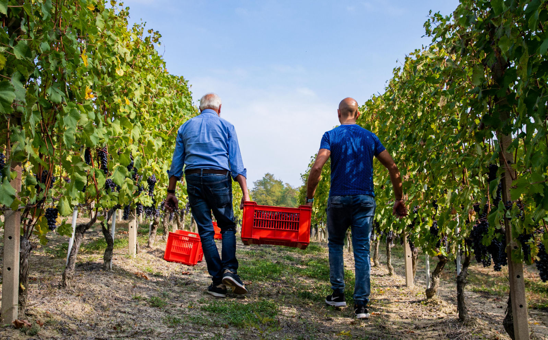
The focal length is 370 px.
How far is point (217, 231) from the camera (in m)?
8.020
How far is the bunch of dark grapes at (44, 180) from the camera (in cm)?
266.8
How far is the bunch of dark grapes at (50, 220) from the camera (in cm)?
319.3
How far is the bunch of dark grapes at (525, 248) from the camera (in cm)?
280.3
